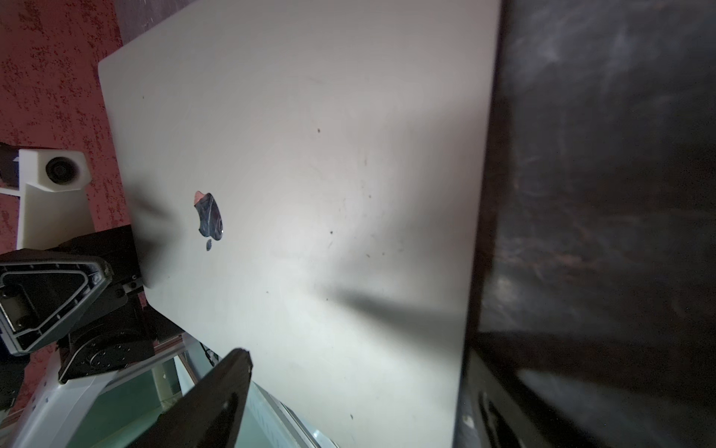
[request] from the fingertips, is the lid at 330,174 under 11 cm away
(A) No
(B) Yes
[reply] (B)
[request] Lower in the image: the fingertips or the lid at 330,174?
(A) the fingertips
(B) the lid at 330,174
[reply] (A)
